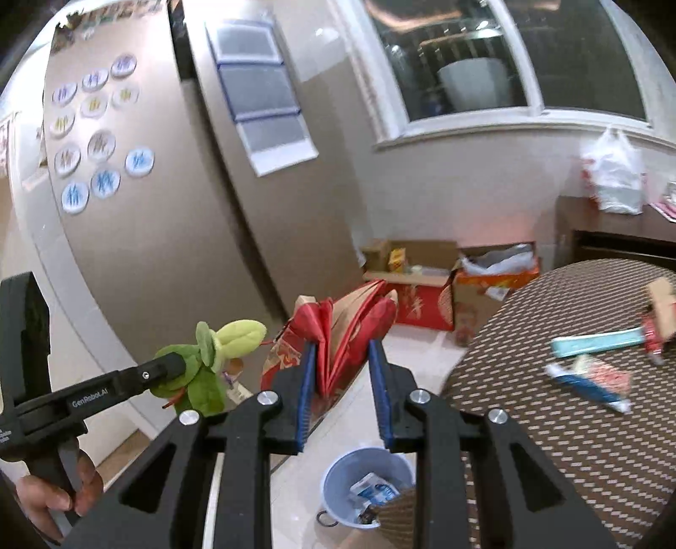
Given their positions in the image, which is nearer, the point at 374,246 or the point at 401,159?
the point at 401,159

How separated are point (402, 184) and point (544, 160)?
2.305ft

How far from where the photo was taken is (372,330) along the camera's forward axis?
4.58 inches

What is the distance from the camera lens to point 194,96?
1.629ft

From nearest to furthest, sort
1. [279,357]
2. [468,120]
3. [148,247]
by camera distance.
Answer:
[279,357] < [148,247] < [468,120]

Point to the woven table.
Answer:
(571, 444)

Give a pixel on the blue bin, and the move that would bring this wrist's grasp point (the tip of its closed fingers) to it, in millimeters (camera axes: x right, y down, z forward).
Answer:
(367, 485), offset (82, 584, 482)

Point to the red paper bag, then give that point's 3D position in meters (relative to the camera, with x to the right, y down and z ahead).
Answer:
(338,333), at (-0.001, 0.023, 0.116)

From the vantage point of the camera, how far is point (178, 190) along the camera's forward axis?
50.7 centimetres

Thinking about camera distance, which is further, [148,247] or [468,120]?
[468,120]

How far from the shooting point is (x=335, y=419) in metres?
0.98

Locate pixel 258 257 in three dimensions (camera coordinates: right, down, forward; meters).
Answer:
(-0.242, -0.074, 0.742)

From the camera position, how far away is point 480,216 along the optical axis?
1.03 metres

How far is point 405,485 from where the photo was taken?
0.54m

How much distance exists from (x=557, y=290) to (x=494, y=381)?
189 mm

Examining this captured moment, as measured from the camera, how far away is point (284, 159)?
2.429 feet

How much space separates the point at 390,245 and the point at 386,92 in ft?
2.63

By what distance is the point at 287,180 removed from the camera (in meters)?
0.77

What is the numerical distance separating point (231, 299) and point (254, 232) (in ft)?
0.65

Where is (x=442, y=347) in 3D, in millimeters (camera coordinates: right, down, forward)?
(484, 310, 1140)
